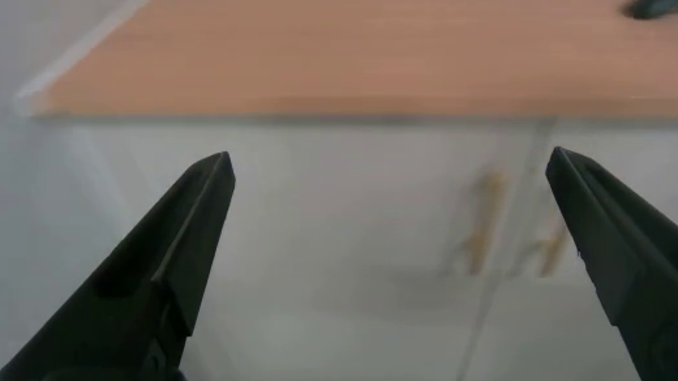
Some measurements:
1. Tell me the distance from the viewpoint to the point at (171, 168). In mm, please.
The distance between the lens and the point at (171, 168) is 400 millimeters.
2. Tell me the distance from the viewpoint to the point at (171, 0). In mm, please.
The distance between the lens and the point at (171, 0) is 511 millimeters.
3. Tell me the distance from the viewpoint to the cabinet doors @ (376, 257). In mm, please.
The distance between the lens and the cabinet doors @ (376, 257) is 501 millimeters.
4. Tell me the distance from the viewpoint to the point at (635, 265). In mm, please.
The distance between the lens and the point at (635, 265) is 88 millimeters.
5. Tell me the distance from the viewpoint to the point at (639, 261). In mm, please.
The distance between the lens and the point at (639, 261) is 87 millimeters.
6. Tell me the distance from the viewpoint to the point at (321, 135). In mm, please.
The distance between the lens and the point at (321, 135) is 361 millimeters.
